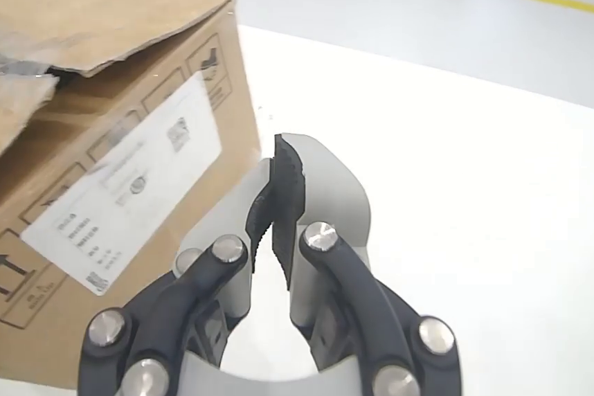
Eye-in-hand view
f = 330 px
the white label at (111,212) z distance from camera = 0.18 metres
the white label at (111,212) major axis length = 0.13 metres
